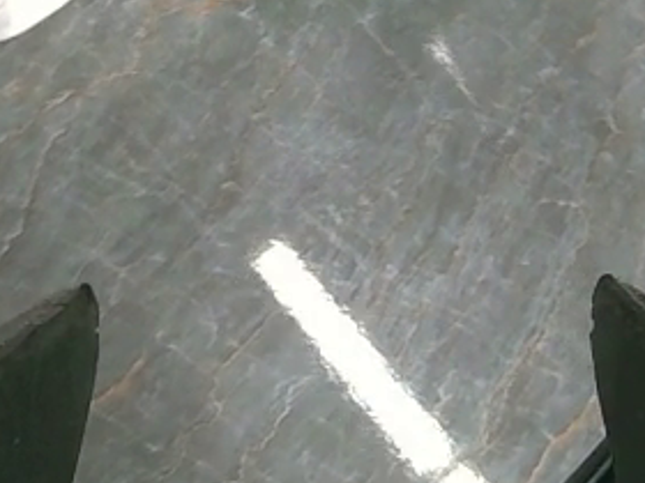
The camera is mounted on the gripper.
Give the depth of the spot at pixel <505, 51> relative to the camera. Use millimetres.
Around 479 mm
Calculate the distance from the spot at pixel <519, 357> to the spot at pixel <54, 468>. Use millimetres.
Around 356 mm
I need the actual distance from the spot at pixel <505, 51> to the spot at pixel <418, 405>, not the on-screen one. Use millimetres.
Around 193 mm
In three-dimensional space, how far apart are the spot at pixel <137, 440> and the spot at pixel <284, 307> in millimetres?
Around 88 mm
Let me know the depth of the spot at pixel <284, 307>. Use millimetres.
Around 424 mm
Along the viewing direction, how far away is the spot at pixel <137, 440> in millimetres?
Around 396 mm
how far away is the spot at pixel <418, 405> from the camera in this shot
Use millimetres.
Around 438 mm
